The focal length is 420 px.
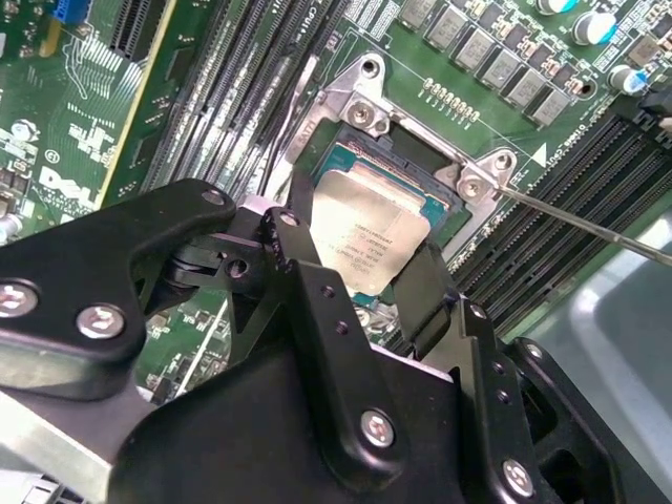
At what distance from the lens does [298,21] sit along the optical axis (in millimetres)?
127

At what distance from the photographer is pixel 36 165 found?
6.17 inches

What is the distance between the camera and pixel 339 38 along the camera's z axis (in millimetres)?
130

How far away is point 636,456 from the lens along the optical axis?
0.408 feet

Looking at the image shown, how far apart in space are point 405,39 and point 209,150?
76 millimetres

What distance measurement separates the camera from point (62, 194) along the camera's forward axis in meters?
0.16

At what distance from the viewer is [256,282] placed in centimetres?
10.9

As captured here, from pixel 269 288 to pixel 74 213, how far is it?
0.379 ft

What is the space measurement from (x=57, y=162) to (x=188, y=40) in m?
0.08

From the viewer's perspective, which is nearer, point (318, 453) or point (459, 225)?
point (318, 453)

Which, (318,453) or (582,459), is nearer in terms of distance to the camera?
(318,453)

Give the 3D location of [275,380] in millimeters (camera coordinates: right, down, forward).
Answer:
(-10, 22, 70)

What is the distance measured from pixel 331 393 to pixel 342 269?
0.09 m

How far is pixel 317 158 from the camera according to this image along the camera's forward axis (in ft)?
0.49

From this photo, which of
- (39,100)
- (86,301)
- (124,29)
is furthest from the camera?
(39,100)

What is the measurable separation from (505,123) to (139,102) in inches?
4.50

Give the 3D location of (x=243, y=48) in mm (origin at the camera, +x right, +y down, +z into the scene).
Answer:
(-29, -64, 132)

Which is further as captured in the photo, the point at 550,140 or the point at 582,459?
the point at 550,140

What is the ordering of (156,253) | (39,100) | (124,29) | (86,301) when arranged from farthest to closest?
(39,100) > (124,29) > (156,253) > (86,301)

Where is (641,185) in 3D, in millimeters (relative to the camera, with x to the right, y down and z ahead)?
(109, -23, 145)

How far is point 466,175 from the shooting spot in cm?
14.4

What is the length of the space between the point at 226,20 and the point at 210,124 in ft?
0.11

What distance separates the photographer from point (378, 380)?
7.0cm
